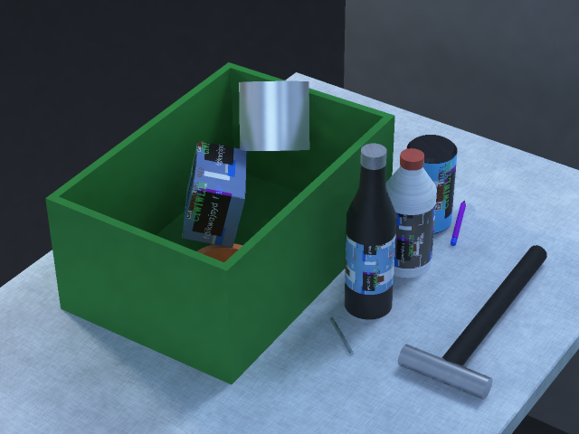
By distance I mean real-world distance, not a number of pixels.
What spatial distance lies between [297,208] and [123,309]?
24.5 centimetres

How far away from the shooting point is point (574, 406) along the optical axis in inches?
94.64

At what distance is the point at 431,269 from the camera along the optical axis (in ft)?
5.77

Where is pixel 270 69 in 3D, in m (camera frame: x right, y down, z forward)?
(-0.048, -0.383, 3.510)

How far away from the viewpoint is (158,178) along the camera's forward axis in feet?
5.83

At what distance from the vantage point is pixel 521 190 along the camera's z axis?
6.239 feet

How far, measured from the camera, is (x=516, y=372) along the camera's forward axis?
1600mm

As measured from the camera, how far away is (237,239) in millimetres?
1809

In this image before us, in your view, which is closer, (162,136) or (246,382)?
(246,382)

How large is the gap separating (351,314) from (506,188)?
13.97 inches

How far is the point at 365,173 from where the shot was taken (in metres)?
1.57

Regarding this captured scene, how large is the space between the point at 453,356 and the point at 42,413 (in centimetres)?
47.9

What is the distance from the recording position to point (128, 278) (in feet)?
5.22

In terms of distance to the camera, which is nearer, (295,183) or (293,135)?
(293,135)

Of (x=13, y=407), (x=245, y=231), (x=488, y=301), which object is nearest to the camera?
(x=13, y=407)

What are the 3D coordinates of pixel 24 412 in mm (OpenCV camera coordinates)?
(-303, 224, 1551)

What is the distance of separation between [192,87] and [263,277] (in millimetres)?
1926
